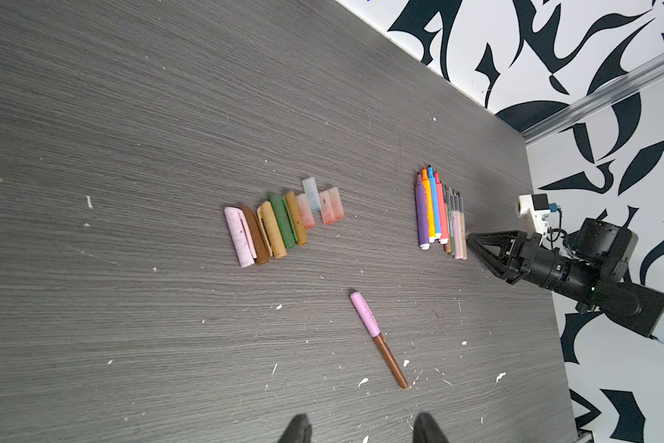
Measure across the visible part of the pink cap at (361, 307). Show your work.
Actual size ≈ 5.9 cm
Endpoints: (353, 292), (377, 335)
Size in the image = √((377 − 353)² + (335 − 292)²) = 49 px
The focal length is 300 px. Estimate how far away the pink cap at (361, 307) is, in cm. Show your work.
Depth = focal length × actual size ÷ size in the image = 300 × 5.9 ÷ 49 = 36.1 cm
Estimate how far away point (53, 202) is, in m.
0.23
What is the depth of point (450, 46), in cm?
61.3
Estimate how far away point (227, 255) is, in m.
0.30
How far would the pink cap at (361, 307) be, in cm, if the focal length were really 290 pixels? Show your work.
Depth = focal length × actual size ÷ size in the image = 290 × 5.9 ÷ 49 = 34.9 cm
